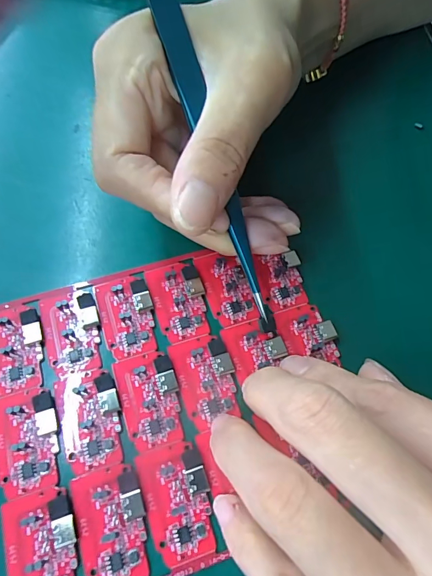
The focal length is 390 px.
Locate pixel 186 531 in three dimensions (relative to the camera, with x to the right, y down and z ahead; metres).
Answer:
(-0.010, 0.080, 0.125)

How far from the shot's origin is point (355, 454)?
8.4 cm

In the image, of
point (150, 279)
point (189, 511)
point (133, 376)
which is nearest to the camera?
point (189, 511)

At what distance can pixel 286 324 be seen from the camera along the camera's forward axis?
0.163m

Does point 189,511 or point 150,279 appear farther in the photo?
point 150,279

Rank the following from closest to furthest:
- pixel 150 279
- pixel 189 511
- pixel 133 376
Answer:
pixel 189 511
pixel 133 376
pixel 150 279

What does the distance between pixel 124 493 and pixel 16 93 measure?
218mm

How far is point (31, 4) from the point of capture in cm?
27.2

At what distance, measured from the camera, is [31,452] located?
0.135m

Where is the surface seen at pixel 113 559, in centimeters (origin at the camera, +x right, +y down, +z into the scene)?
(-3.2, 8.6, 12.1)

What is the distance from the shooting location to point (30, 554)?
12.0cm

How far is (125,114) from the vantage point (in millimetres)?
134

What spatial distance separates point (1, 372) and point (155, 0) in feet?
0.468

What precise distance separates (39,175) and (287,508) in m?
0.184

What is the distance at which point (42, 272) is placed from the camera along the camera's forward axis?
0.171 metres

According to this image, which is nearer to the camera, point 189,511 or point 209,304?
point 189,511

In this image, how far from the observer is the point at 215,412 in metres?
0.144

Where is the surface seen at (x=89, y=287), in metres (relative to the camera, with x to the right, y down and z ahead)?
(-0.054, 0.000, 0.168)

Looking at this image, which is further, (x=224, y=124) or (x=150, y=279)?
(x=150, y=279)

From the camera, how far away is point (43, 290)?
16.6 cm

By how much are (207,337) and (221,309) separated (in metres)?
0.014

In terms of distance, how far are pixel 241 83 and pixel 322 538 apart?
0.427ft

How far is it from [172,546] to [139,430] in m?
0.039
